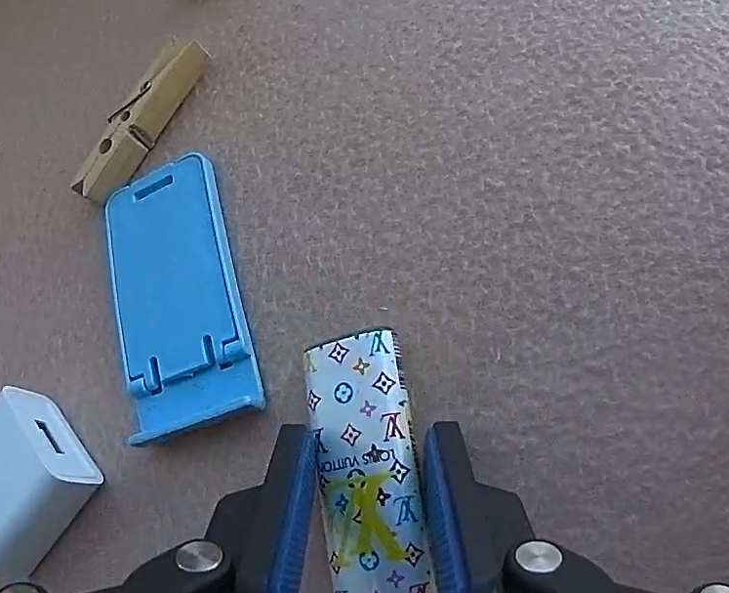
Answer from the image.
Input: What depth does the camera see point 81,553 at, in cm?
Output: 14.3
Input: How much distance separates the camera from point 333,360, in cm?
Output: 12.8
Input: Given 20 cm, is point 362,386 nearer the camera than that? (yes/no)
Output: yes
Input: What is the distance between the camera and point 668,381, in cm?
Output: 11.7
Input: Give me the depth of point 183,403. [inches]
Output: 5.7
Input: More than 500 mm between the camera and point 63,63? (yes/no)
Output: no
